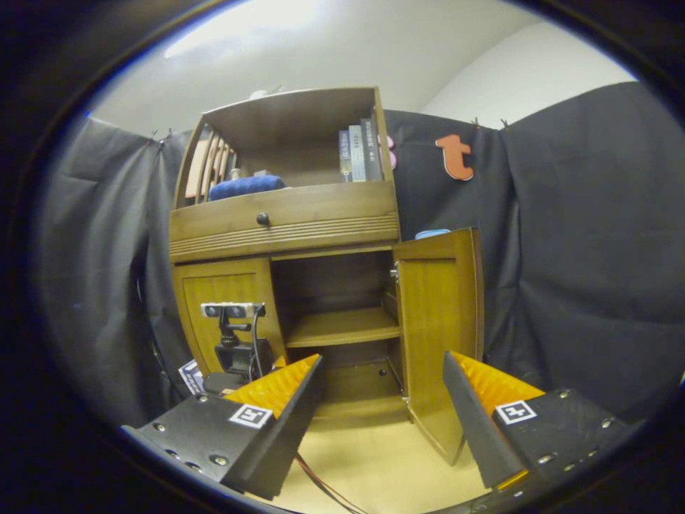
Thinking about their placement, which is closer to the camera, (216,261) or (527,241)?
(216,261)

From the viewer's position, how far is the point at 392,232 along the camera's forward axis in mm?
452

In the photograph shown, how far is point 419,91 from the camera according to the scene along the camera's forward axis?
1.74 metres

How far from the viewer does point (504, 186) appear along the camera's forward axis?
86.4 centimetres

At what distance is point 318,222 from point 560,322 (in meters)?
1.03

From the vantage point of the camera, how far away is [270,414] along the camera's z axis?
71mm

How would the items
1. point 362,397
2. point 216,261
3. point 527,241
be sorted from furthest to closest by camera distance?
point 527,241 > point 362,397 > point 216,261

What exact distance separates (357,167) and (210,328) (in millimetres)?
591

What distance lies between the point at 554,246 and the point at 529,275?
0.21 metres

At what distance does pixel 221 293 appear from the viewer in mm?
446

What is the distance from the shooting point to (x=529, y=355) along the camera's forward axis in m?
0.77

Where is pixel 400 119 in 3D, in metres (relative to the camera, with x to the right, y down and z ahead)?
(0.241, -0.745, 0.881)

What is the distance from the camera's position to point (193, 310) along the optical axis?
1.445 ft

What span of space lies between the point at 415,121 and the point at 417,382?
46.02 inches

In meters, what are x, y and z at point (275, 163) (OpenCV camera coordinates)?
(-0.292, -0.430, 0.849)

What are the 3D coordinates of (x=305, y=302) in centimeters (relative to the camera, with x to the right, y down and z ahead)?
(-13.9, 18.7, 82.5)

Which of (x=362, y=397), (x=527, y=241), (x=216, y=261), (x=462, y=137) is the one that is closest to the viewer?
(x=216, y=261)

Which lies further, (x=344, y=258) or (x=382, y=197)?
(x=344, y=258)

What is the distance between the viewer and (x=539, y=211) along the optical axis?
72.4 cm

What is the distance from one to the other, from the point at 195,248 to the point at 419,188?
2.752ft

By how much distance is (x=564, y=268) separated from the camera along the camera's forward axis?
1.957ft

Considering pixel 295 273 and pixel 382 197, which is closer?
pixel 382 197

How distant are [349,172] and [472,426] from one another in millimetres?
638
